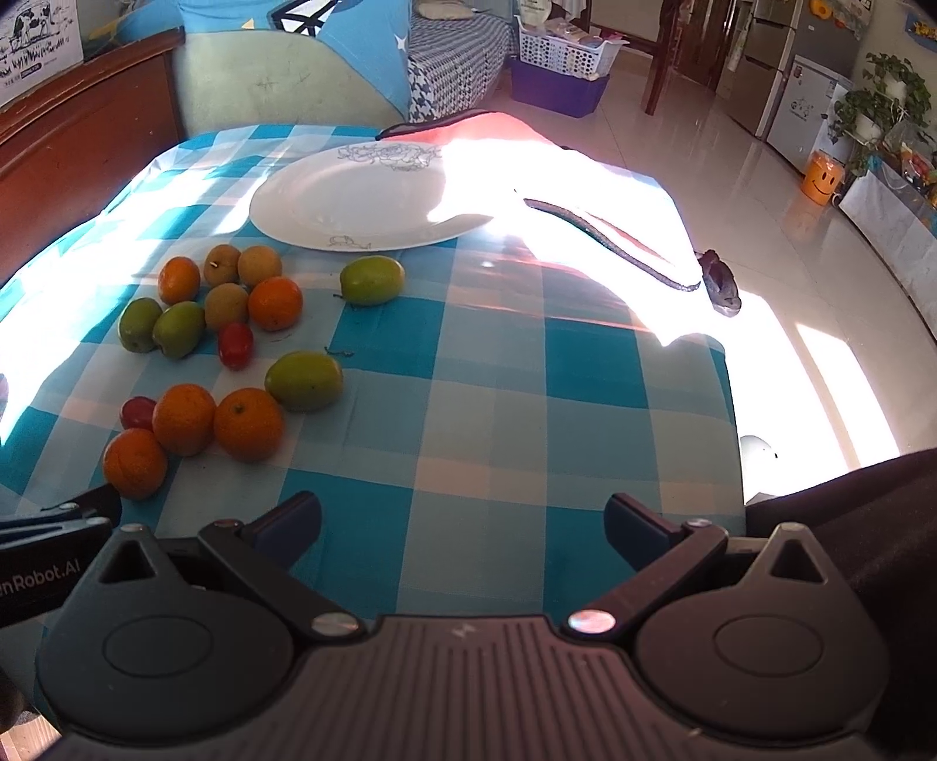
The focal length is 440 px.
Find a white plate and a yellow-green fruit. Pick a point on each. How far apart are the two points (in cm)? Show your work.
White plate: pixel (366, 196), depth ≈ 31.7 cm
Yellow-green fruit: pixel (304, 381), depth ≈ 18.3 cm
Offset in the image plane ≈ 15.1 cm
Depth offset = 31.7 - 18.3 = 13.4 cm
Straight-line distance = √(offset in the image plane² + depth offset²) = √(15.1² + 13.4²) = 20.2 cm
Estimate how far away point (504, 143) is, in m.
0.364
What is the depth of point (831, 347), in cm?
83.3
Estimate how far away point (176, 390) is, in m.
0.165
